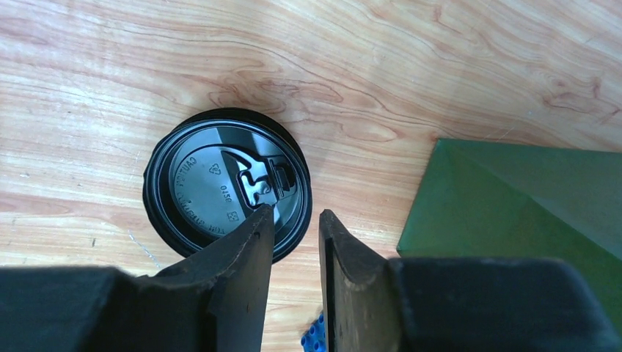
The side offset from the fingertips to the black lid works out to four centimetres left.
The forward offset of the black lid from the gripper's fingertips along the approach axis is three centimetres.
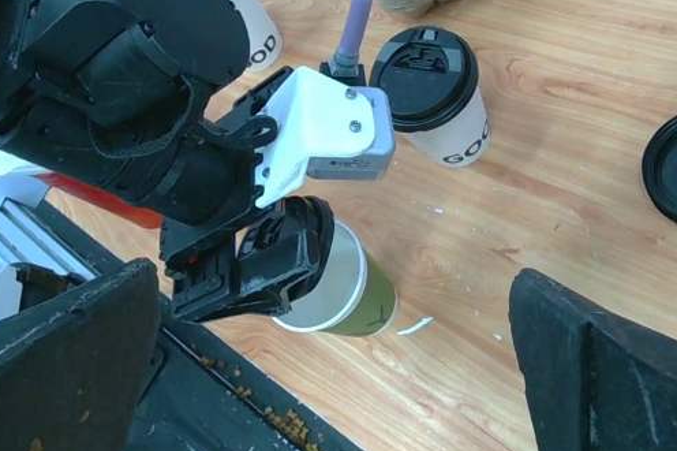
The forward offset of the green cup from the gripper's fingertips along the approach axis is thirteen centimetres.
